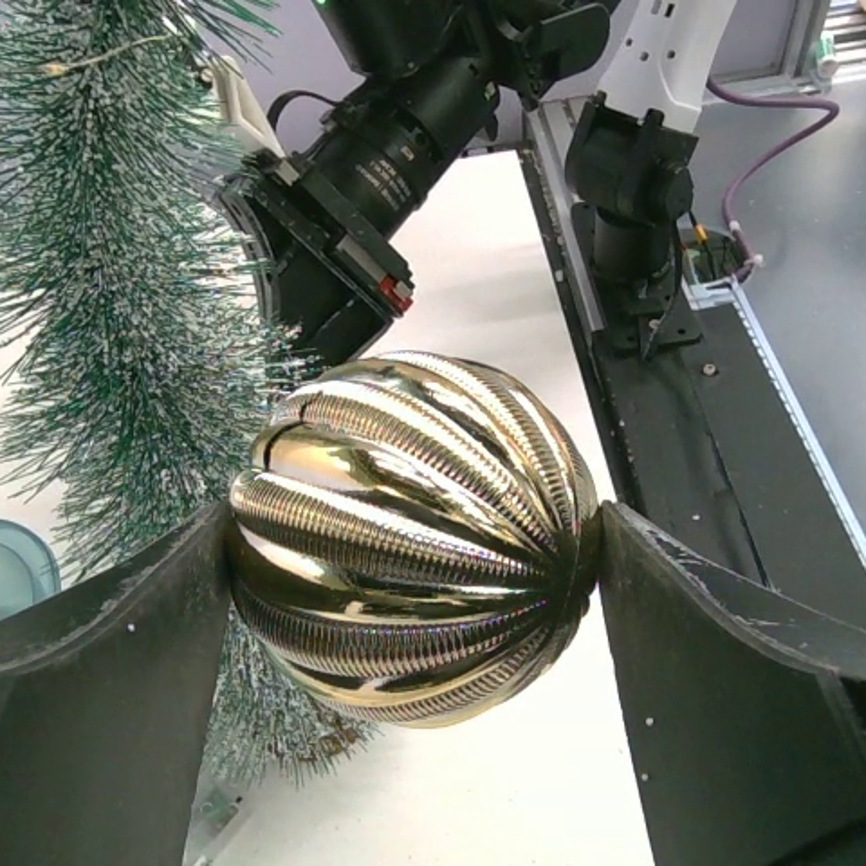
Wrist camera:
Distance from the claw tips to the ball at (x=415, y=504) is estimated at 2.8 cm.
